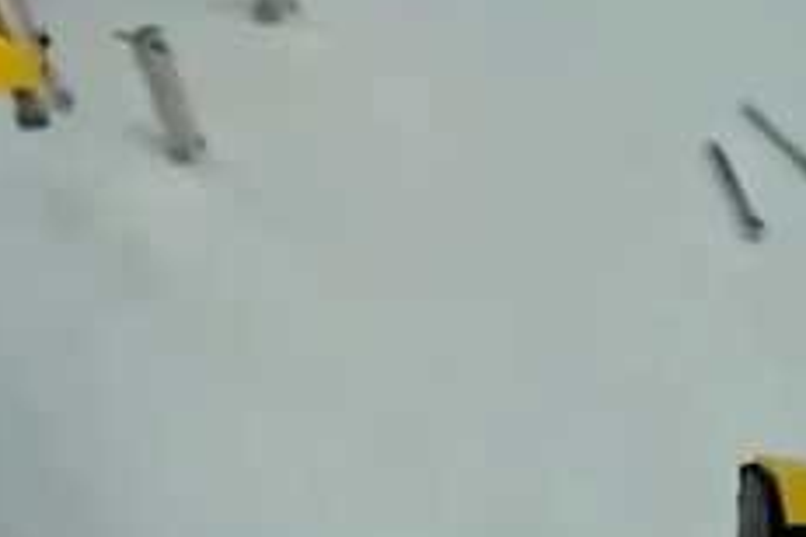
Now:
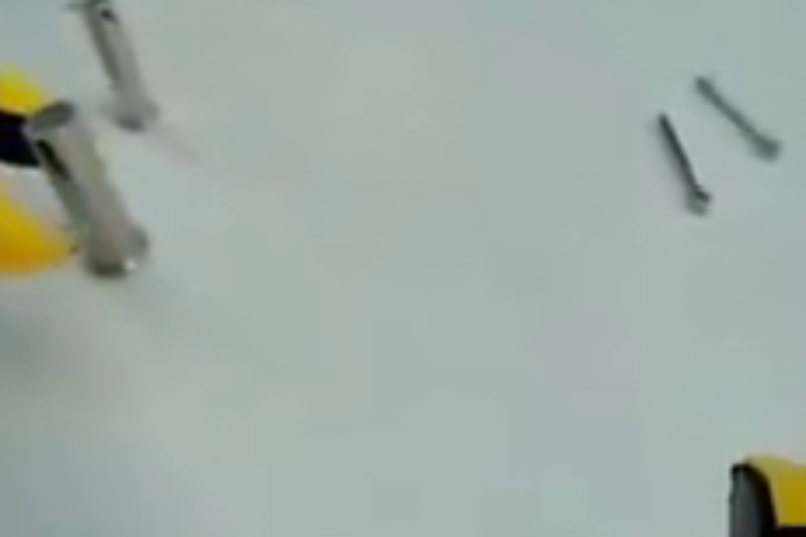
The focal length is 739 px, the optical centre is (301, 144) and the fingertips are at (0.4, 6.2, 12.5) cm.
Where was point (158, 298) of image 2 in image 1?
[198, 321]
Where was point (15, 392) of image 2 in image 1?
[56, 416]
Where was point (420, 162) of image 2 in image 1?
[470, 192]
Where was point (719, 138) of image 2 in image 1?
[770, 166]
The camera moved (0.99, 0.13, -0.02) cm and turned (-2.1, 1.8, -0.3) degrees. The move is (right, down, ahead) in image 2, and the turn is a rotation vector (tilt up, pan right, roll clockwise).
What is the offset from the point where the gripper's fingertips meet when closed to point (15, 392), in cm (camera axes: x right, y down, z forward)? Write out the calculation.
Same point in image 1: (56, 416)
Lens distortion: too large to triangulate
Depth ≈ 22.0 cm
Right of the camera ≈ -9.4 cm
Down from the camera ≈ 8.2 cm
Offset = (right, down, depth) - fingertips = (-9.4, 8.2, 22.0) - (0.4, 6.2, 12.5) = (-9.8, 2.0, 9.5) cm
Between the fingers? no
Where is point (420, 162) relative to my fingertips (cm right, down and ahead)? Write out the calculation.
Same point in image 1: (470, 192)
Lens distortion: too large to triangulate
Depth ≈ 27.0 cm
Right of the camera = (x - centre x) · depth / focal length = (420 - 301) · 27.0 / 739 = 4.3 cm
Down from the camera = (y - centre y) · depth / focal length = (162 - 144) · 27.0 / 739 = 0.7 cm
Offset = (right, down, depth) - fingertips = (4.3, 0.7, 27.0) - (0.4, 6.2, 12.5) = (3.9, -5.5, 14.5) cm
Between the fingers? no
